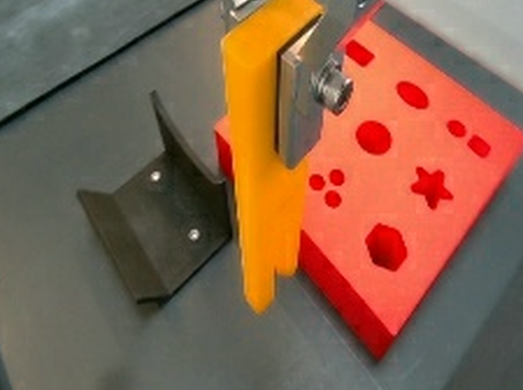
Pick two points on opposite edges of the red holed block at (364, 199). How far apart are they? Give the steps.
Physical size ≈ 23.0 cm
Endpoints: (312, 276), (447, 79)
Size in pixels = √((447 - 312)² + (276 - 79)²) = 239 px
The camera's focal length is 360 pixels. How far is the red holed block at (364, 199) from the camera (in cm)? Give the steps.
Depth = focal length · physical size / size in pixels = 360 · 23.0 / 239 = 34.6 cm
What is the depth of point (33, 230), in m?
0.389
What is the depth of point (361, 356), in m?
0.322
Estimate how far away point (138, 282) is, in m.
0.326
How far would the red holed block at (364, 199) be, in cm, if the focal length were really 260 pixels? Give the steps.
Depth = focal length · physical size / size in pixels = 260 · 23.0 / 239 = 25.0 cm
